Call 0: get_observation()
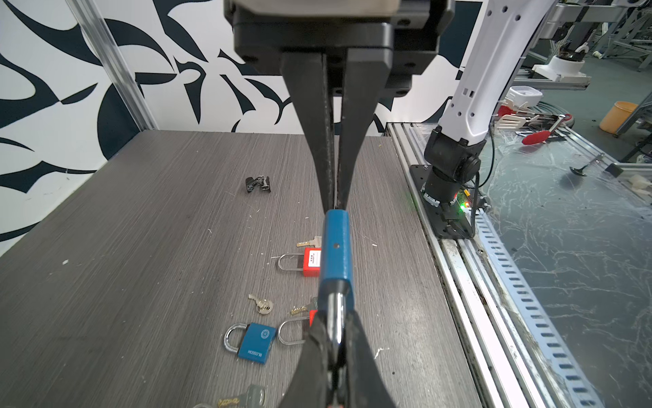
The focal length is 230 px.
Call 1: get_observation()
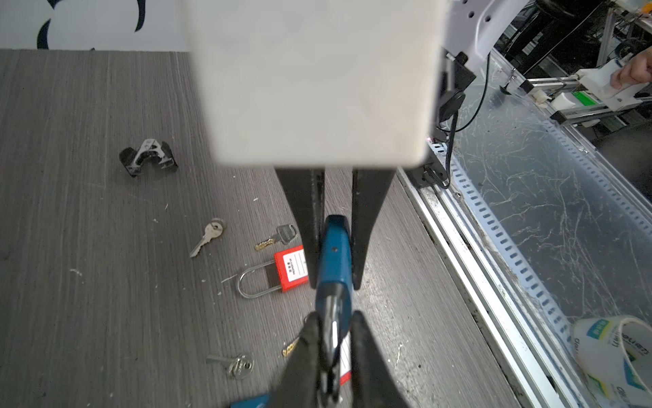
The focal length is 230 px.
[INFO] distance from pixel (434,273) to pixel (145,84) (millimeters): 492
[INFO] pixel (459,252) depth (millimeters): 334
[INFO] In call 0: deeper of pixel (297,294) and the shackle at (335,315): pixel (297,294)
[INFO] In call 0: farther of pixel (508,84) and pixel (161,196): pixel (161,196)
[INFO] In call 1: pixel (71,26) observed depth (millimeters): 367
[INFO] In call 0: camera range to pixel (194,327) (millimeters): 306
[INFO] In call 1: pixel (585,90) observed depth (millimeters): 682
